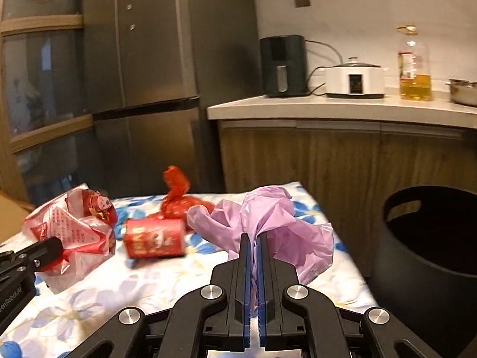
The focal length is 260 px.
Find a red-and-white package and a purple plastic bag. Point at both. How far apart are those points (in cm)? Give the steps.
Red-and-white package: pixel (92, 222), depth ~ 18.8 cm
Purple plastic bag: pixel (302, 244), depth ~ 14.3 cm
Difference in the image plane ~ 16.2 cm
Depth difference = 18.8 - 14.3 = 4.5 cm
Total distance = sqrt(difference in the image plane**2 + depth difference**2) = sqrt(16.2**2 + 4.5**2) = 16.8 cm
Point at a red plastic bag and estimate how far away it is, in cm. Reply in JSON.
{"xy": [176, 203], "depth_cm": 41.3}
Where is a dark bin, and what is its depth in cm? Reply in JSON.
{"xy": [448, 259], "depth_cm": 34.2}
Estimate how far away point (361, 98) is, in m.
0.955
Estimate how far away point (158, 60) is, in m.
0.863
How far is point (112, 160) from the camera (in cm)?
120.9
